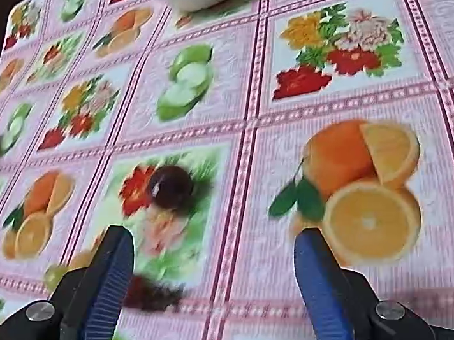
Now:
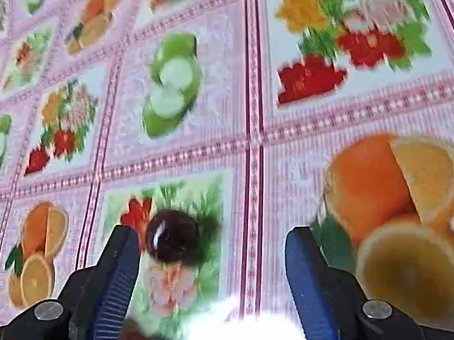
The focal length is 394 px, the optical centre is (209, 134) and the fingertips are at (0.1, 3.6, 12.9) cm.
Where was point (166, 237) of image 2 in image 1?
[166, 183]
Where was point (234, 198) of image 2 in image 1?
[227, 165]
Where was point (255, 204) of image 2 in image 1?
[244, 169]
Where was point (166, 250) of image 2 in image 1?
[164, 193]
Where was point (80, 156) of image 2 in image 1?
[94, 135]
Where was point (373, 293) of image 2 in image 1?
[337, 236]
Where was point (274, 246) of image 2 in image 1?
[256, 199]
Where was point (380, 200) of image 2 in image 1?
[348, 166]
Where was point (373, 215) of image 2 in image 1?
[341, 177]
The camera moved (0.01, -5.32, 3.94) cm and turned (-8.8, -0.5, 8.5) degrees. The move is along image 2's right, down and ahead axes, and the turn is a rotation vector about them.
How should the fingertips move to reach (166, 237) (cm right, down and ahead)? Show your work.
Match in image 1: (166, 183)
Lens distortion: small
Without the rotation = (166, 183) rotated by (8.8, 0.5, -8.5) degrees = (173, 128)
Disparity in y = 128 - 237 = -109 px
Pixels from centre = 128 - 134 = -6 px
Depth = (focal length * move down - pixels from centre * move ahead) / disparity = (394 * (-5.32) - (-6) * 3.94) / (-109) = (-2096.08 - (-23.64)) / (-109) = -2072.44 / (-109) = 19.0 cm
Right of the camera: about -2.2 cm
Down from the camera: about 5.2 cm
Offset = (right, down, depth) - fingertips = (-2.2, 5.2, 19.0) - (0.1, 3.6, 12.9) = (-2.3, 1.6, 6.1) cm
Between the fingers? no
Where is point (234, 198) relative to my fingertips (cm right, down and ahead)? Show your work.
Match in image 1: (227, 165)
Lens distortion: small
Without the rotation = (227, 165) rotated by (8.8, 0.5, -8.5) degrees = (230, 101)
Disparity in y = 101 - 198 = -97 px
Pixels from centre = 101 - 134 = -33 px
Depth = (focal length * move down - pixels from centre * move ahead) / disparity = (394 * (-5.32) - (-33) * 3.94) / (-97) = (-2096.08 - (-130.02)) / (-97) = -1966.06 / (-97) = 20.3 cm
Right of the camera = (x - centre x) * depth / focal length = (234 - 209) * 20.3 / 394 = 1.3 cm
Down from the camera = (y - centre y) * depth / focal length = (198 - 134) * 20.3 / 394 = 3.3 cm
Offset = (right, down, depth) - fingertips = (1.3, 3.3, 20.3) - (0.1, 3.6, 12.9) = (1.2, -0.3, 7.4) cm
Between the fingers? no
